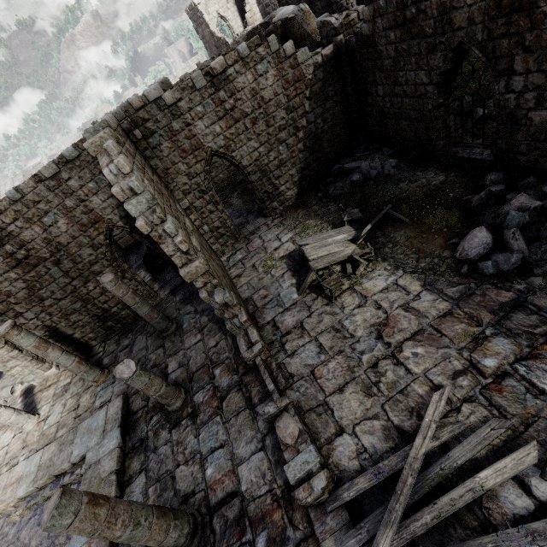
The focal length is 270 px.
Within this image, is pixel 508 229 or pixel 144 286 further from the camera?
pixel 144 286

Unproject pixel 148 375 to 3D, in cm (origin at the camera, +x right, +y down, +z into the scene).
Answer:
(-354, 289, 774)

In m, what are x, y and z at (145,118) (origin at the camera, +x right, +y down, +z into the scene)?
(-4.68, -5.68, 10.01)

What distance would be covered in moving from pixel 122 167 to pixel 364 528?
907 cm

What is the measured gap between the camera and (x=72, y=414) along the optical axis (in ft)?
35.1

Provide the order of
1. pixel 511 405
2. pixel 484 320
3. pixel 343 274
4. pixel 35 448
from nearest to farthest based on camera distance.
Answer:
pixel 511 405, pixel 484 320, pixel 343 274, pixel 35 448

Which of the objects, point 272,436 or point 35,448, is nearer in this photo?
point 272,436

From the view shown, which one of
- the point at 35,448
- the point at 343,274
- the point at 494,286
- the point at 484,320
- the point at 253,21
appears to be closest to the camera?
the point at 484,320

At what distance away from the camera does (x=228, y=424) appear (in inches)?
289

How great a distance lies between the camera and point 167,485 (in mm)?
6938

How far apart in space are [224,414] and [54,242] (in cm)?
957

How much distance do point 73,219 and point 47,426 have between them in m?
8.28

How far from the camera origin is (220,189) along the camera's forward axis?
66.3 feet

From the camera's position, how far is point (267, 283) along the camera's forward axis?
10703 millimetres

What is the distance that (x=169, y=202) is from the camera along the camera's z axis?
9352 mm

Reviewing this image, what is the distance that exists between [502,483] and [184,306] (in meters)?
11.1

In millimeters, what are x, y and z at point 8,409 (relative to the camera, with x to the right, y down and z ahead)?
(-10367, 5343, 10719)

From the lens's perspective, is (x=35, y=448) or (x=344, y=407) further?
(x=35, y=448)

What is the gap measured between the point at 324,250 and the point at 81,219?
9543 millimetres

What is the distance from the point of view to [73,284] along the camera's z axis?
11891 millimetres

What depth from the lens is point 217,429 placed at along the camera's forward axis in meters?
7.39

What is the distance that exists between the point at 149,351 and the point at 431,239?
11.1 metres

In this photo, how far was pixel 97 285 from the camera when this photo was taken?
12.3 metres
